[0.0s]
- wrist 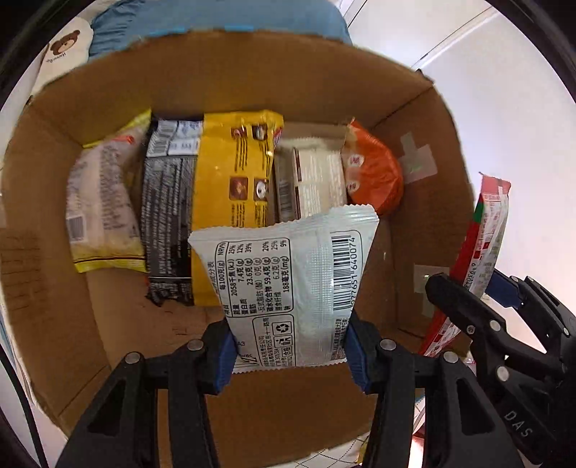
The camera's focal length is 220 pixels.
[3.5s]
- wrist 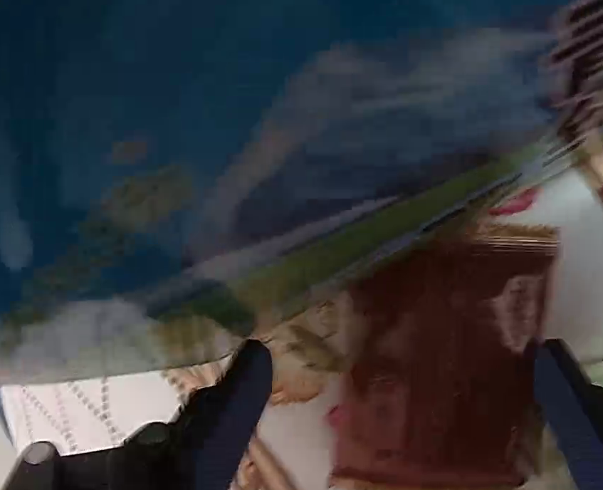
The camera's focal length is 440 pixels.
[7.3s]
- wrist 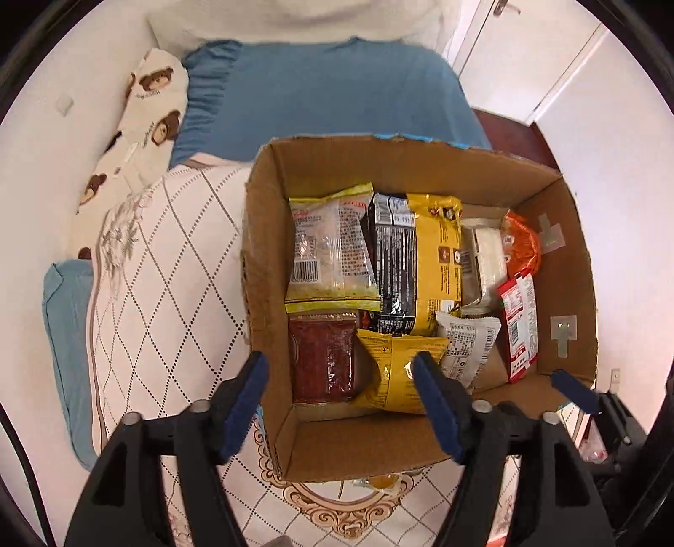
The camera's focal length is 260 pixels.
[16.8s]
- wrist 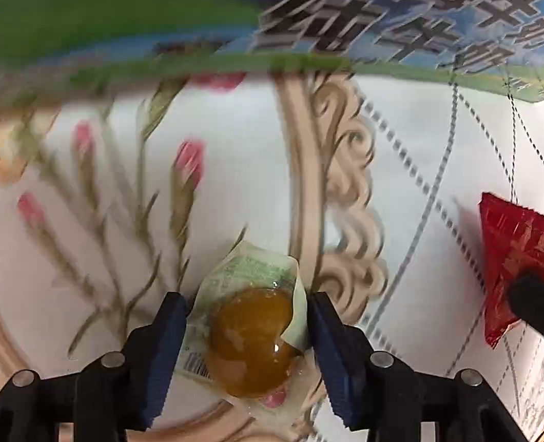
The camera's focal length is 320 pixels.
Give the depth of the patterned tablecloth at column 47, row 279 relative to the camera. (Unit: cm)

Depth: 10.1cm.

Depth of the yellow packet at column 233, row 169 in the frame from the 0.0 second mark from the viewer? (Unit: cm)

Maybe 14.8cm.

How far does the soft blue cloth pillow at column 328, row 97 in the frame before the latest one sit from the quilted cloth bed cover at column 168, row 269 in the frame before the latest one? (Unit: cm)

They're about 87.6cm apart.

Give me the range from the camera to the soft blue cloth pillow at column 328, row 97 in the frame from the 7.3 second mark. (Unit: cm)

The soft blue cloth pillow at column 328, row 97 in the frame from the 7.3 second mark sits about 77.8cm away.

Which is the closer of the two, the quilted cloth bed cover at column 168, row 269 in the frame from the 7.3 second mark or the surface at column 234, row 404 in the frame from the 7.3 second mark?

The surface at column 234, row 404 in the frame from the 7.3 second mark is closer.

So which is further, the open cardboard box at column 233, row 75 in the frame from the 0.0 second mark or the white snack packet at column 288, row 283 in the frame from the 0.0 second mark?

The open cardboard box is further away.

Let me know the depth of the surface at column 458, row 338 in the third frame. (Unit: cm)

Its depth is about 22.5cm.

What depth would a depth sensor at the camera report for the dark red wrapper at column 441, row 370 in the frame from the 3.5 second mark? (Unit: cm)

Approximately 13.3cm.

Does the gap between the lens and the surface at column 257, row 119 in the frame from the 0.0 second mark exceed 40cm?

No

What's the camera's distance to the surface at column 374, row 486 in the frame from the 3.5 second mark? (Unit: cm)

About 14.4cm.

